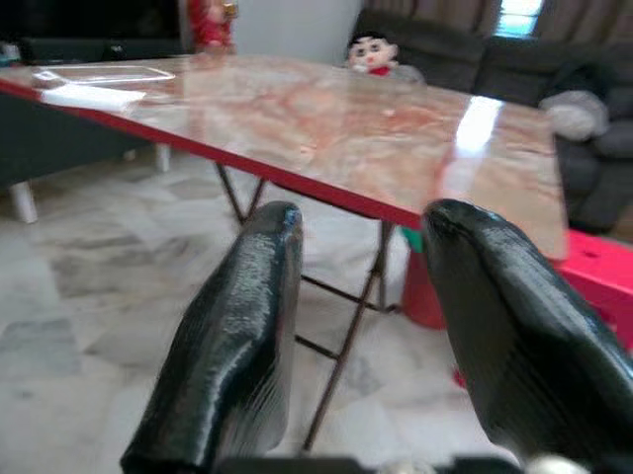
**Is the surface at (x=530, y=215) farther from the camera than the surface at (x=278, y=73), or is it the other way around?**
the surface at (x=278, y=73)

**For the log: distance between the surface at (x=388, y=147) and the surface at (x=318, y=421)?**
63.4 cm

**How far off is the surface at (x=318, y=421) from whoever took this picture?**
87.6 cm

**How far into the scene is the surface at (x=99, y=364), counting from the camera?**
100.6 cm

